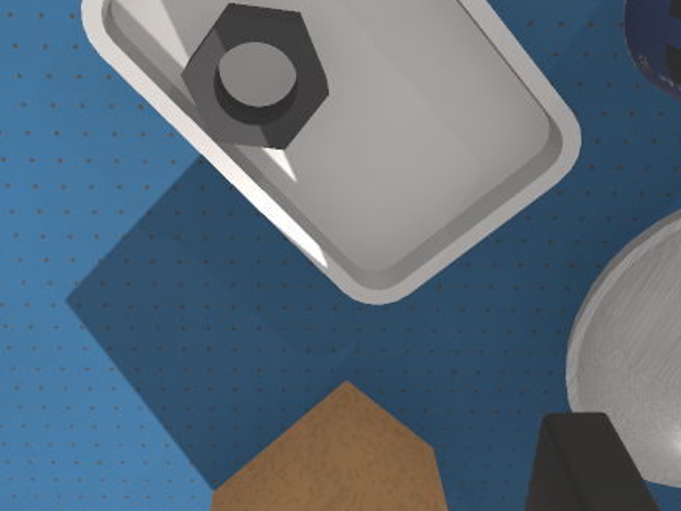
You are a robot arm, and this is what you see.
Q1. How far is it from the tray located at x=384, y=50 over to the spot at x=89, y=74? I need it in centimeters. Number only.
A1. 8.0

Q2. Say the depth of the nut located at x=242, y=116. I need it in centimeters. Number only.
A2. 19.6

Q3. Guess how far the tray located at x=384, y=50 is from the lens. I need it in centimeters. Number only.
A3. 20.2

Q4. How far is the spot at x=106, y=304 from where the picture was taken? I need it in centimeters. Number only.
A4. 23.6

Q5. Depth estimate for the spot at x=329, y=181, please. I need it in centimeters. Number only.
A5. 21.8

Q6. Looking at this photo, what's the depth of the spot at x=271, y=391? I need it in centimeters. Number only.
A6. 25.5

Q7. Estimate the distance between the camera and the spot at x=468, y=489. I need it in centimeters. Number only.
A7. 28.0

Q8. What distance separates the spot at x=496, y=33 from the camera? I need it in centimeters. Number only.
A8. 19.0

